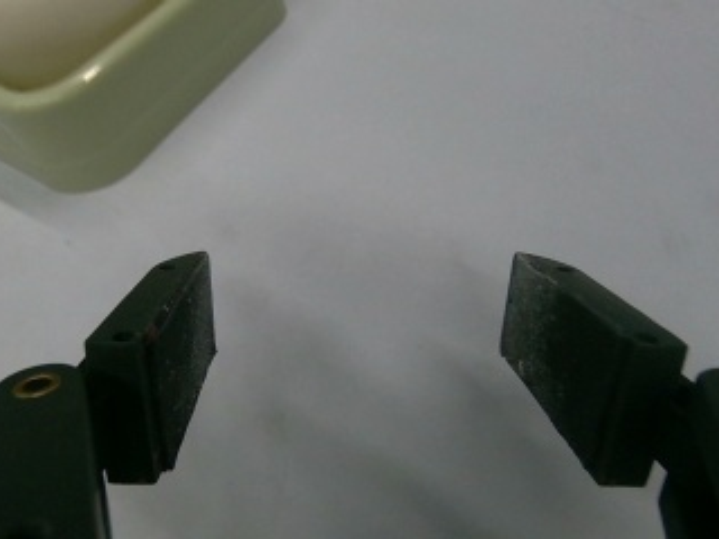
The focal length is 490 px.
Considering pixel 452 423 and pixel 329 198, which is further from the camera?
pixel 329 198

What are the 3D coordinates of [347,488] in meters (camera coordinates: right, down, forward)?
(-0.003, 0.047, 0.106)

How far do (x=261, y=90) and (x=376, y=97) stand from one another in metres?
0.04

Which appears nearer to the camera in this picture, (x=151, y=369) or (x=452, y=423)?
(x=151, y=369)

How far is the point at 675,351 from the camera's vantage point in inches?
2.75

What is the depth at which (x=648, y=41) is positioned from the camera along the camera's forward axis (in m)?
0.18

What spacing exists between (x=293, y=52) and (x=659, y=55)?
12.9 cm

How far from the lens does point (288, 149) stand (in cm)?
15.8

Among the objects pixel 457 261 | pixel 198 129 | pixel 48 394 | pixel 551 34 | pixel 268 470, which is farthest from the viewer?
pixel 551 34

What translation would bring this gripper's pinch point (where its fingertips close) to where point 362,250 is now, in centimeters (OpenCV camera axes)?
(0.2, -1.2, 2.5)

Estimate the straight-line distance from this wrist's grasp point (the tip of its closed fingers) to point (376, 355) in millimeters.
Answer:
18

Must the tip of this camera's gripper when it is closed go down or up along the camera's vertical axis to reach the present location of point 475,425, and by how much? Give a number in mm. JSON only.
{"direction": "down", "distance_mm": 29}

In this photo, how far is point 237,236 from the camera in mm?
140

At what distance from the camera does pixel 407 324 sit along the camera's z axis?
126 mm

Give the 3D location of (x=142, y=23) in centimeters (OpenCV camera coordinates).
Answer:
(-6.5, -7.4, 14.1)

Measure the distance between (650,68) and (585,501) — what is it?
0.476ft

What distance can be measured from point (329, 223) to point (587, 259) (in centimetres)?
7.1

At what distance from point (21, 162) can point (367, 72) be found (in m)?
0.12

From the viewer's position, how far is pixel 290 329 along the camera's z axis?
12.5cm

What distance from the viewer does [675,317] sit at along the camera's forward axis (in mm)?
126

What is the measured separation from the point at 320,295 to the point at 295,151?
5.4 centimetres

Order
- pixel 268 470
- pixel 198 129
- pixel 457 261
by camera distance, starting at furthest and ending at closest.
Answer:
pixel 198 129 > pixel 457 261 > pixel 268 470

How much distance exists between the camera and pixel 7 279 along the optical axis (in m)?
0.13

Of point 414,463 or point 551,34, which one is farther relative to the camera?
point 551,34

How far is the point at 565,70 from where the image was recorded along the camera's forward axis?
17.4cm

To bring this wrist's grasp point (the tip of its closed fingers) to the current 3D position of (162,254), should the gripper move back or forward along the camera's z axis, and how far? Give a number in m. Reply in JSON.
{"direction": "forward", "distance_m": 0.025}

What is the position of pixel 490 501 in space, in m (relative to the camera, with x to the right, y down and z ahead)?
(0.027, 0.049, 0.105)
